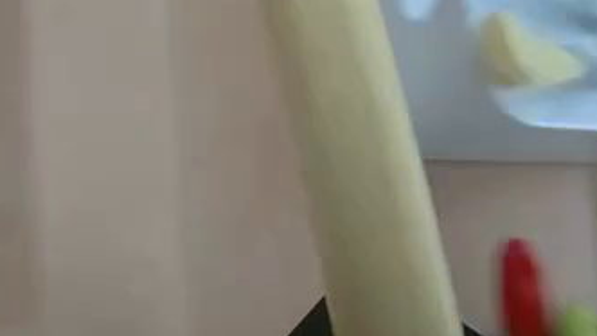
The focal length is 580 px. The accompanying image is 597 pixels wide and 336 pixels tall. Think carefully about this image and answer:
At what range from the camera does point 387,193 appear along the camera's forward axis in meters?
0.067

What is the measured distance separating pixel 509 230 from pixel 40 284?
21.2 centimetres

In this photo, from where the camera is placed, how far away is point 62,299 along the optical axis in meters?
0.185

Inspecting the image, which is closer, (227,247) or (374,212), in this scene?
(374,212)

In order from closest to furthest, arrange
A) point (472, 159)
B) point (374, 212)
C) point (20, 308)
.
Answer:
point (374, 212) < point (20, 308) < point (472, 159)

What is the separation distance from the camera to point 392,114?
0.069 metres

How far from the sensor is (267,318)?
8.55 inches

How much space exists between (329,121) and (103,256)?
0.148 m

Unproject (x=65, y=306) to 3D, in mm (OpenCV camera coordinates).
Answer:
(-74, 44, 185)

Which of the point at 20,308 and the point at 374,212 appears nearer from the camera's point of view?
the point at 374,212

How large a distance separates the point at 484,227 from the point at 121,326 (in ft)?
0.566

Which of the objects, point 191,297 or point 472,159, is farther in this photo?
point 472,159

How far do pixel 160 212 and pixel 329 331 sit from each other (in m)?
0.137

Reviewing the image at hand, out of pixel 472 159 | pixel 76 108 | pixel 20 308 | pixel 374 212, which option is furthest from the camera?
pixel 472 159

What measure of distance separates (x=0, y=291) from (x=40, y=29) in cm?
8.8

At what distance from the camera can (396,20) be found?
0.207 meters

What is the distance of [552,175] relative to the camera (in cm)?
31.0

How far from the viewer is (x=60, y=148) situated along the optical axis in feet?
0.642

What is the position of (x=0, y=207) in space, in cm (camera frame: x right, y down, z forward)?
(-9.3, 1.3, 18.3)

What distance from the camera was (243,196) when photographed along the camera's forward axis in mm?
224

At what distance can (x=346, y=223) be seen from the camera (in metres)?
0.067

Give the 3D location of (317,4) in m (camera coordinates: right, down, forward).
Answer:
(0.002, -0.019, 0.069)

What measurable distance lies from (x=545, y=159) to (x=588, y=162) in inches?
1.85
